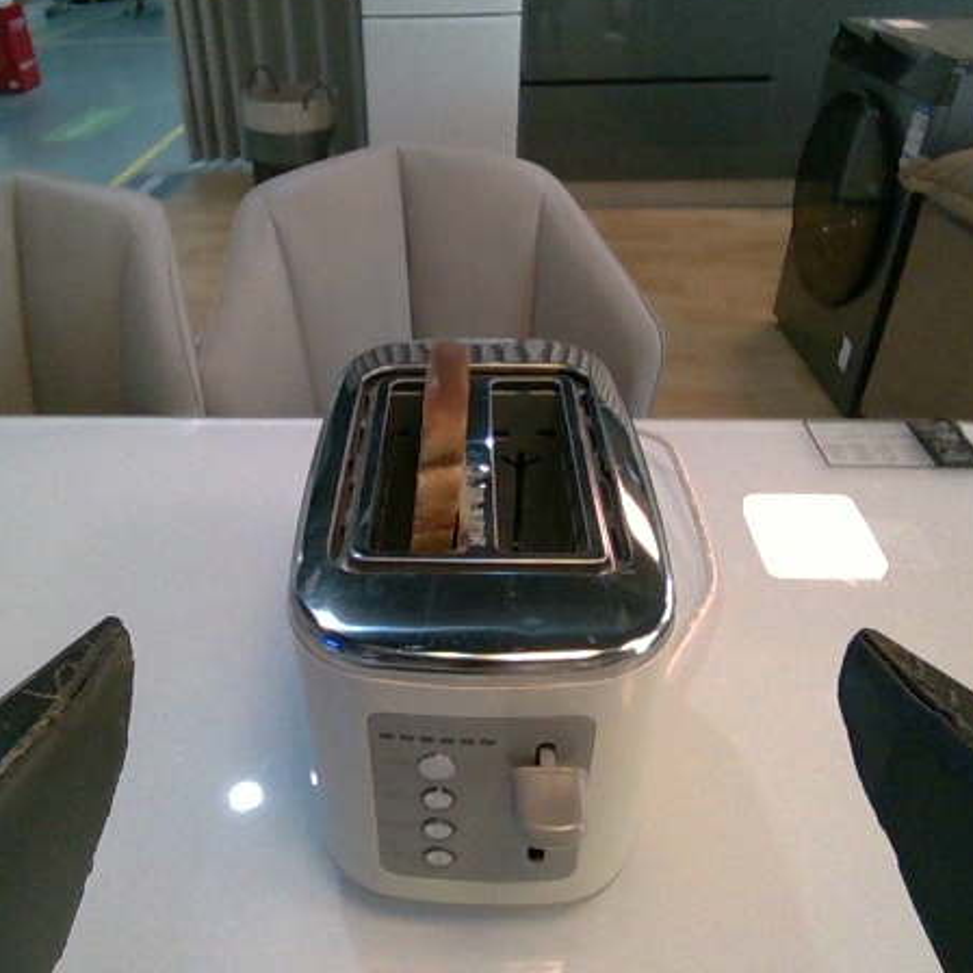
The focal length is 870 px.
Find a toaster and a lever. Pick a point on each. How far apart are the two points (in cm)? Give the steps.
Toaster: pixel (484, 675), depth ≈ 30.4 cm
Lever: pixel (547, 789), depth ≈ 32.8 cm
Gap across the image ≈ 5.6 cm
Depth gap = 32.8 - 30.4 = 2.4 cm
Straight-line distance = sqrt(gap across the image^2 + depth gap^2) = sqrt(5.6^2 + 2.4^2) = 6.1 cm
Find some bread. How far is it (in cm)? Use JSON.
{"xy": [449, 375], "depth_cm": 39.9}
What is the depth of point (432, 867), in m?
0.376
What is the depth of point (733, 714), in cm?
50.8
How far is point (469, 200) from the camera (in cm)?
94.5
